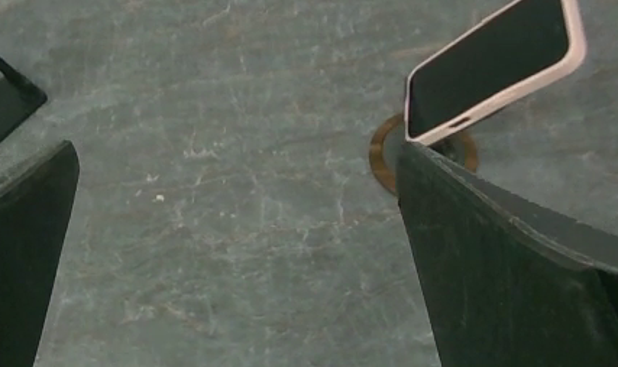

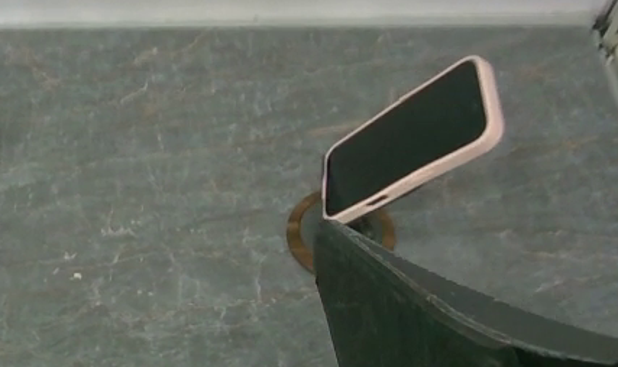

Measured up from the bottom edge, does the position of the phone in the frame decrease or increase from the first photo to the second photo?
decrease
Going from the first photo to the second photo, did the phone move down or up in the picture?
down
